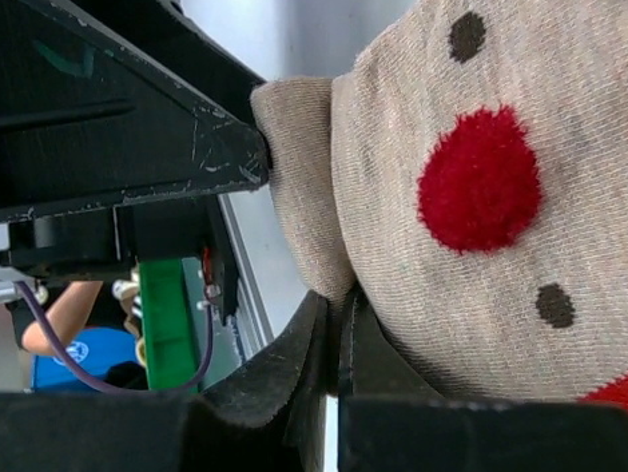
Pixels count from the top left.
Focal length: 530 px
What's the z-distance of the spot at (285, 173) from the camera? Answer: 13.2 cm
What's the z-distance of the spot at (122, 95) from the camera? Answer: 13.2 cm
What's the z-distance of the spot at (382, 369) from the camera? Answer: 8.7 cm
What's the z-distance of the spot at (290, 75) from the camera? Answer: 21.5 cm
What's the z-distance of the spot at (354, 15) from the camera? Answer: 15.1 cm
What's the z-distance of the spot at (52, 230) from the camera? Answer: 40.4 cm
